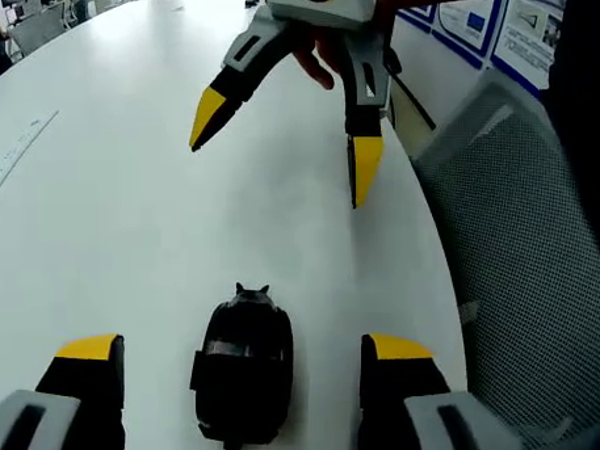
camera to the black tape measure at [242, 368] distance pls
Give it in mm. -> 105mm
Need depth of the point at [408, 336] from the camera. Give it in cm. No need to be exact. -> 21cm
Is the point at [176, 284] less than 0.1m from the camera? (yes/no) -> no
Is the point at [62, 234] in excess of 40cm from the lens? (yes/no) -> no
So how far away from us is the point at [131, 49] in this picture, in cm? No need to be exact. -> 49cm
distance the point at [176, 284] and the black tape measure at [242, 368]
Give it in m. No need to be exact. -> 0.12m
